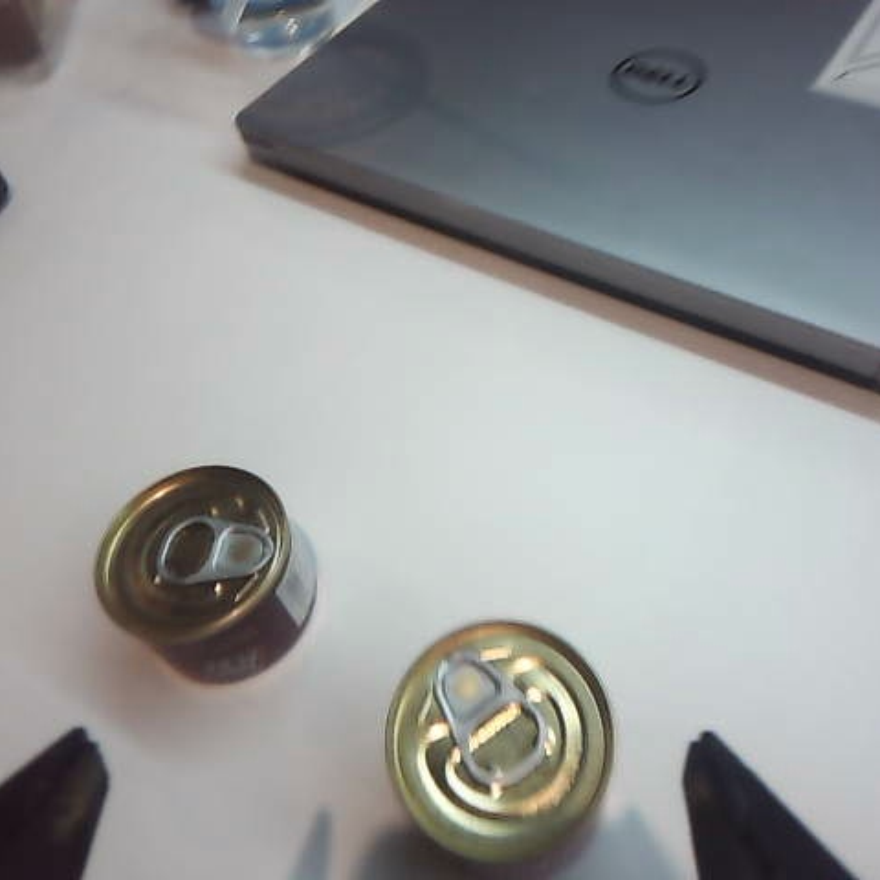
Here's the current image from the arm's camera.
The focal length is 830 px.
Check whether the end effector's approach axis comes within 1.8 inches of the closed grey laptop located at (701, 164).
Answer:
No
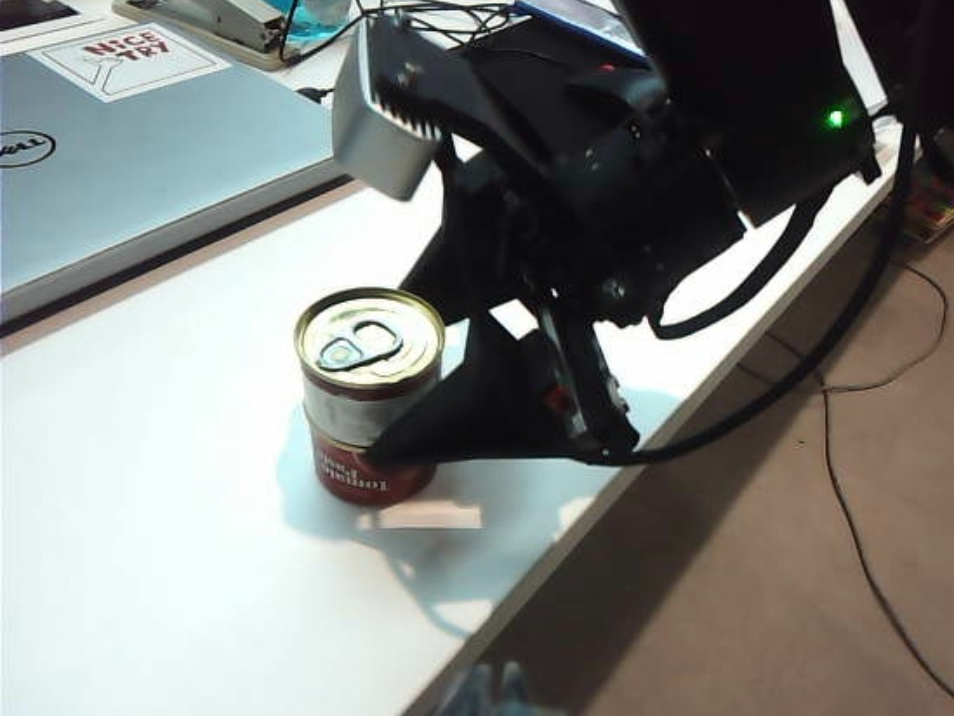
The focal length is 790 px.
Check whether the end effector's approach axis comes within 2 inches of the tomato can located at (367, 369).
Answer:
No
